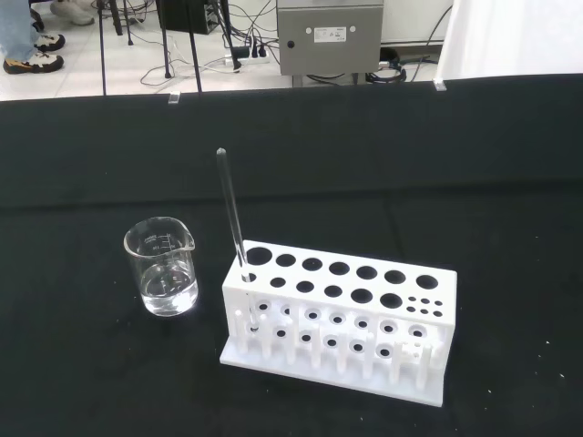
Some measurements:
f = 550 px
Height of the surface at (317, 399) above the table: 0.0 cm.
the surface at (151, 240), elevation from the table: 7.0 cm.
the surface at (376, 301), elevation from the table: 8.9 cm.
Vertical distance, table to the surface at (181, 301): 1.7 cm.
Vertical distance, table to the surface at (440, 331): 7.8 cm.
